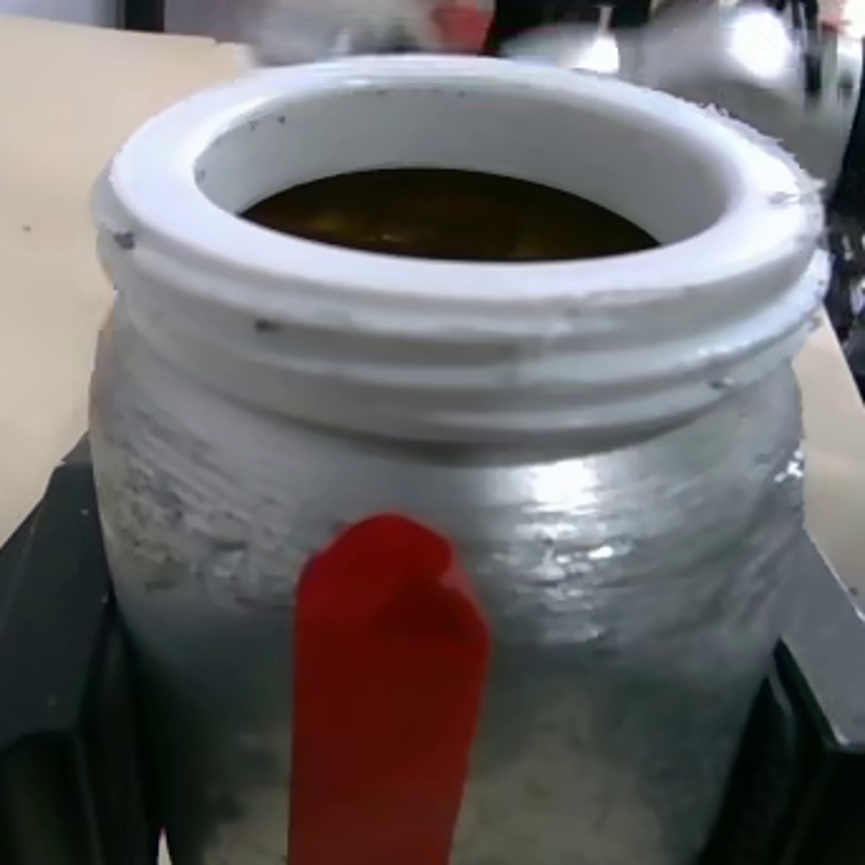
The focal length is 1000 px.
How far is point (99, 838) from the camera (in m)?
0.062
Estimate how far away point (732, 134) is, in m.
0.065
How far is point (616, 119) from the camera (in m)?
0.068
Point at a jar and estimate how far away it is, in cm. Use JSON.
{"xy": [586, 419], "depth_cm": 5.2}
